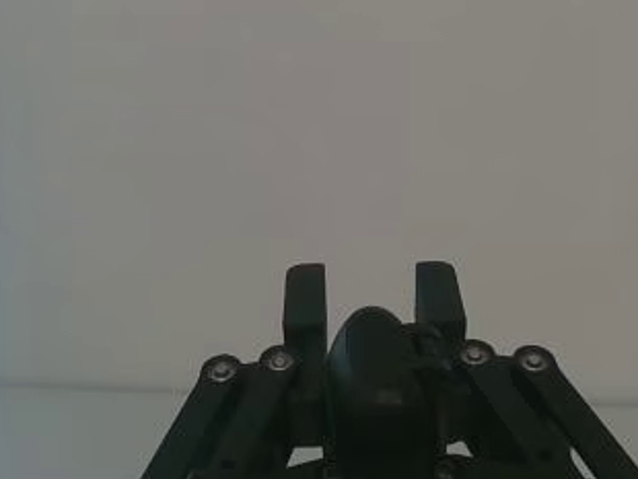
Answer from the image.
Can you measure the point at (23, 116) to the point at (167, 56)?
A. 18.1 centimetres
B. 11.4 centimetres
A
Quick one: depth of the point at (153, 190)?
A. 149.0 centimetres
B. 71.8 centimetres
B
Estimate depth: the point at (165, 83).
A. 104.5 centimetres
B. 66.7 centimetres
B
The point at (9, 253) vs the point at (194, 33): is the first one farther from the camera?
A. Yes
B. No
A
